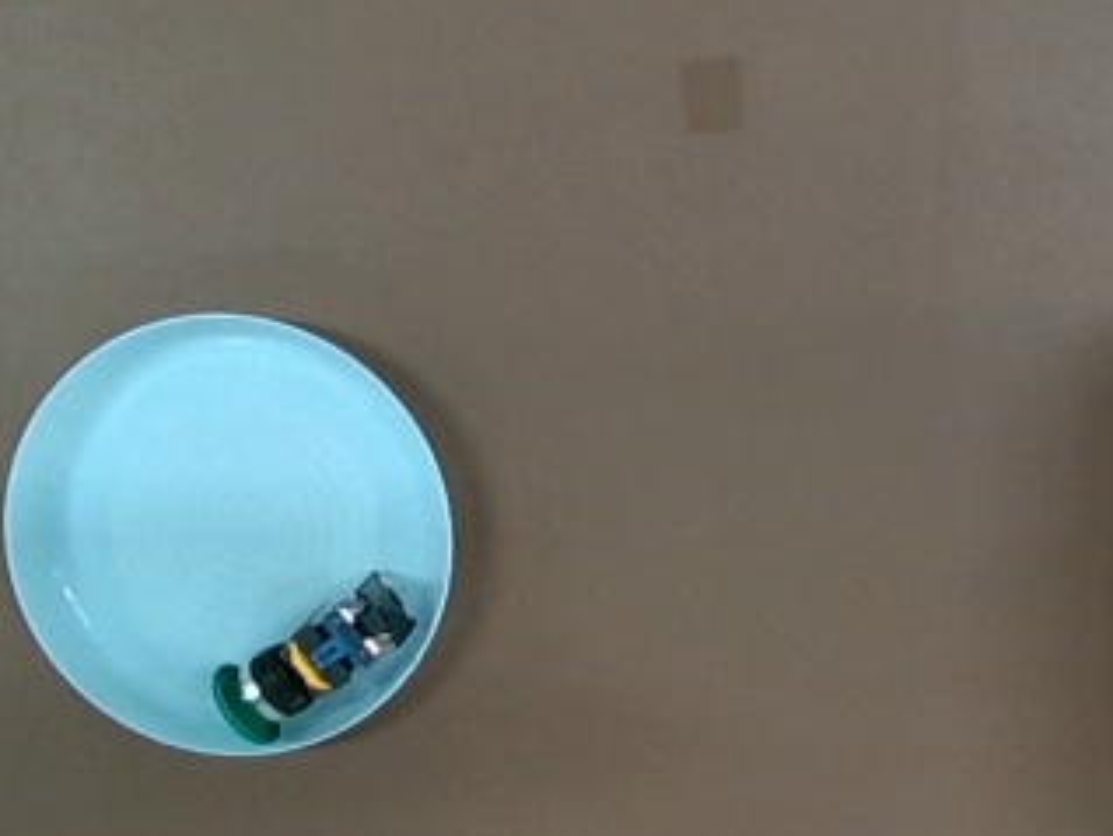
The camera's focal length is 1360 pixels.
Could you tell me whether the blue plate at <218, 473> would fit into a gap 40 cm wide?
yep

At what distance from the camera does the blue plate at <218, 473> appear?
56.8 cm

